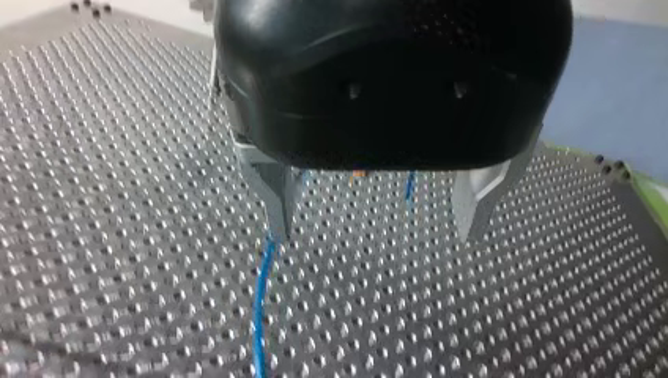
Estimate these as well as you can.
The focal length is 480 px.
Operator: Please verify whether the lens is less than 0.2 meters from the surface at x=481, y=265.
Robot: no
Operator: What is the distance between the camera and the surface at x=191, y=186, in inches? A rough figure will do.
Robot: Approximately 16 inches.
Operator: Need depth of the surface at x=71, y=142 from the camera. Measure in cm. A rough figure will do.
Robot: It's roughly 42 centimeters from the lens.
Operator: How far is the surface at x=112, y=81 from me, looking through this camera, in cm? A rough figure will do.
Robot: I'd estimate 53 centimeters.
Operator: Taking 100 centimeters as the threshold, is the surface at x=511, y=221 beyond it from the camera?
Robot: no
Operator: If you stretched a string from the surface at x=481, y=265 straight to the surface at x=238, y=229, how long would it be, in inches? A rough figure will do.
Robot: ~8 inches
